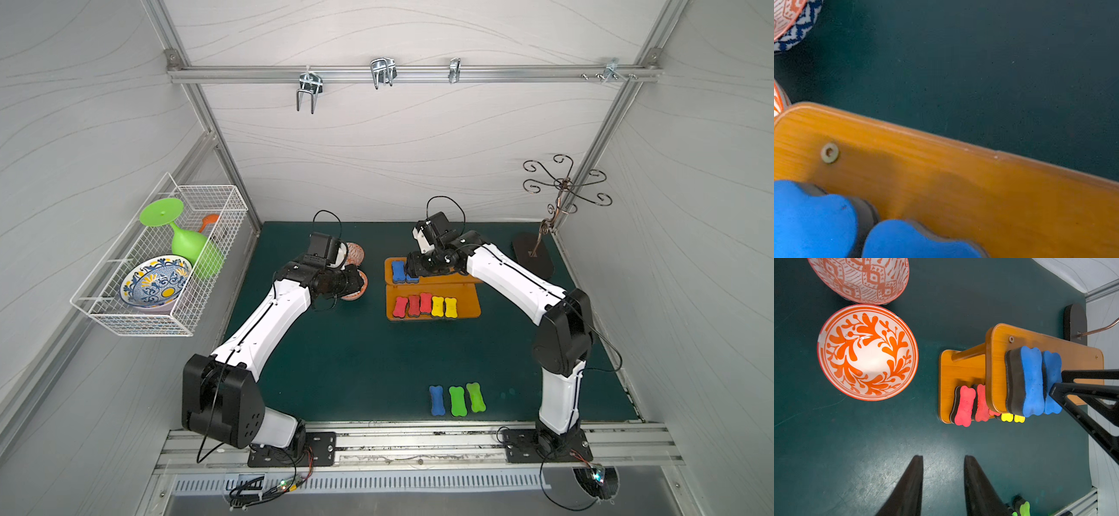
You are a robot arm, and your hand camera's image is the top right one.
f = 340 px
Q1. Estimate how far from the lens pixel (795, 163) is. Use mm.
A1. 128 mm

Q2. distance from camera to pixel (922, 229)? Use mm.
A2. 99 mm

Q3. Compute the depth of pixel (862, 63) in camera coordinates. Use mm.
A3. 298 mm

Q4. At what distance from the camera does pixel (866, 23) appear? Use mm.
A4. 305 mm

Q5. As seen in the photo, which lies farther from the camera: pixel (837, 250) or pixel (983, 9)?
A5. pixel (983, 9)

